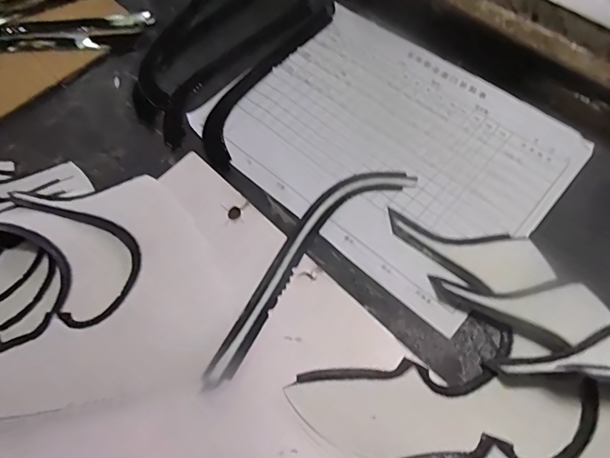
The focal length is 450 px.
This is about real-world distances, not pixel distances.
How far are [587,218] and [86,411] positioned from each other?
0.386 meters

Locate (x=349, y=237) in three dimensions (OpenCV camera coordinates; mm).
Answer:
(34, 6, 348)

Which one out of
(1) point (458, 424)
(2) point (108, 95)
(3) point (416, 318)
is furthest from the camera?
(2) point (108, 95)

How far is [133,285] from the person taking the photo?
338 millimetres

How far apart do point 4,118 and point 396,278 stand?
1.285ft

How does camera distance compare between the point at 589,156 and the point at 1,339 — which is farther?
the point at 589,156

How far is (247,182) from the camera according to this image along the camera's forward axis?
0.381 m

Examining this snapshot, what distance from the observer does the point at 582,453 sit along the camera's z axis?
10.38 inches

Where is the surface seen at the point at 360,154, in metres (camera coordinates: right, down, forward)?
(0.047, -0.062, 0.378)

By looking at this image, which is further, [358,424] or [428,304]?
[428,304]

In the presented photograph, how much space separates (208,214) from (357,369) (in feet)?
0.542

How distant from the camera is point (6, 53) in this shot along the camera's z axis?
470mm

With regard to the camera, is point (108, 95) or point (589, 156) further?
point (108, 95)

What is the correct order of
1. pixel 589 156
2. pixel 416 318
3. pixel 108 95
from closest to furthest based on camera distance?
pixel 416 318, pixel 589 156, pixel 108 95

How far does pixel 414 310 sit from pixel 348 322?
1.88 inches

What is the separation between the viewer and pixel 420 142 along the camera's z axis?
1.252ft

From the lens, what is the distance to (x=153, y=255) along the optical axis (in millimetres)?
347

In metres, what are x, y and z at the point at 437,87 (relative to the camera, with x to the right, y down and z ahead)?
(0.121, -0.129, 0.407)

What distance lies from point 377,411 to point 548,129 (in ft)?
0.887

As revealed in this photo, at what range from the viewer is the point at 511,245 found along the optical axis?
334mm

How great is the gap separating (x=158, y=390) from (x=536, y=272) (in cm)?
27.6

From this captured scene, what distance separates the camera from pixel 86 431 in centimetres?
30.3

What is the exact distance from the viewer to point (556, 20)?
0.349 m
